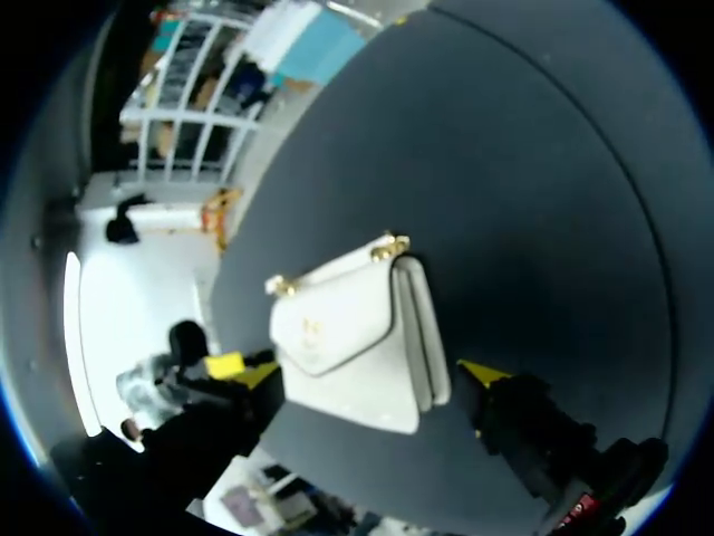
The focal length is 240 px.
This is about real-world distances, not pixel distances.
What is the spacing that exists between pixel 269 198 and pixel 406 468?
47.6 centimetres

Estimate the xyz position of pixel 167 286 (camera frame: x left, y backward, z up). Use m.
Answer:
(2.312, -2.020, -0.091)

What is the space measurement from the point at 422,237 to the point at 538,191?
0.105 meters

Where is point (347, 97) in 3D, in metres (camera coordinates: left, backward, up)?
(0.027, -0.245, 0.236)

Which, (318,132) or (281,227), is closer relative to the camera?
(318,132)

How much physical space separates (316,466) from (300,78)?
6.384 feet

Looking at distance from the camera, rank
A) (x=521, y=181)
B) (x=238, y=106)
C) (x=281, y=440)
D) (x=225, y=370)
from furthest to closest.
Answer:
1. (x=238, y=106)
2. (x=281, y=440)
3. (x=225, y=370)
4. (x=521, y=181)

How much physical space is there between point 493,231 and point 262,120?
3136 millimetres

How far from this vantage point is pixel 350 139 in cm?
24.5

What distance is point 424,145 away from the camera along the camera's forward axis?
0.612ft

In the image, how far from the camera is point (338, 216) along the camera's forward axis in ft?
0.878

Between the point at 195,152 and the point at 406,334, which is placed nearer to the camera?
the point at 406,334

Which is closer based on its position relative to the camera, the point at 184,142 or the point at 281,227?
the point at 281,227

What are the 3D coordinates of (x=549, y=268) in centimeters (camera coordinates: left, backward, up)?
(-12.6, -13.0, 0.7)

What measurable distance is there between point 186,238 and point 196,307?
3.254 feet

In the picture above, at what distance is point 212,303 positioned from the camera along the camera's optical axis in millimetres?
828

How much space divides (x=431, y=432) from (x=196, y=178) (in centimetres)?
400.9

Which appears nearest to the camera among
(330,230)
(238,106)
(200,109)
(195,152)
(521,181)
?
(521,181)

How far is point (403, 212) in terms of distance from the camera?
0.686 feet

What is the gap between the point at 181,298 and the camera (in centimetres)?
210.4

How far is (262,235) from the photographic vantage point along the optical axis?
0.415 meters

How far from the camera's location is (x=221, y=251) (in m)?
2.782

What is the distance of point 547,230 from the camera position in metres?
0.129
